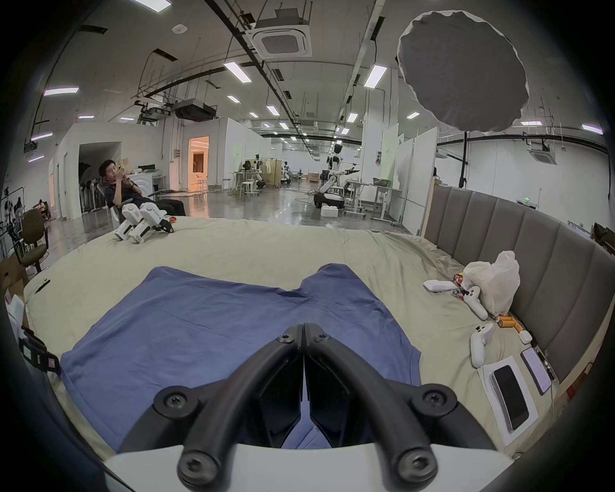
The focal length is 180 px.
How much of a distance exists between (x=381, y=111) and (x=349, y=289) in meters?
6.487

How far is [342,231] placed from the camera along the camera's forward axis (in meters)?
0.971

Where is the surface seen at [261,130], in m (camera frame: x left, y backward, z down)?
(1.937, -6.527, -4.891)

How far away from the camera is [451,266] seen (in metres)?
0.624

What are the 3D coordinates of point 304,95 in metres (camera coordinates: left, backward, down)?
(0.148, -5.670, -6.052)

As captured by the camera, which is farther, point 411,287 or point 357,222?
point 357,222

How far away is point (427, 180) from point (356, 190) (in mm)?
1865

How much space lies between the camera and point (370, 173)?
204.89 inches

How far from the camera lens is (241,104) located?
5648 millimetres

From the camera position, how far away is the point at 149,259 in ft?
1.634

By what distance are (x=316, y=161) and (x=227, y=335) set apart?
282.61 inches

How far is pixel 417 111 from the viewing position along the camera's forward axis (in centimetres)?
482.0

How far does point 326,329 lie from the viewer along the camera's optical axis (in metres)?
0.343

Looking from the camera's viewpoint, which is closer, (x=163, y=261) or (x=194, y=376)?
(x=194, y=376)

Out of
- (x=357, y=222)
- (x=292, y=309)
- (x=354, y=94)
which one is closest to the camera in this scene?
(x=292, y=309)

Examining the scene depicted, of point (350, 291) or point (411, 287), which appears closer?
point (350, 291)

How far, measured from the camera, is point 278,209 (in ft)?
12.971

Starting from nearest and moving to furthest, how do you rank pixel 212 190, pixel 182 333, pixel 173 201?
pixel 182 333, pixel 173 201, pixel 212 190

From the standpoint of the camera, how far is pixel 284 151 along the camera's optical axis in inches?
264.04

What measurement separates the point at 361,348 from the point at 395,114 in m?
6.714

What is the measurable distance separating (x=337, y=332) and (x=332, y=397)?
29.6 centimetres

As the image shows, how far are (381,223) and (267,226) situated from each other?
303.0 centimetres

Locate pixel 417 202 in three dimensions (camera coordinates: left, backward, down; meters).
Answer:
(-1.774, -2.542, -0.715)
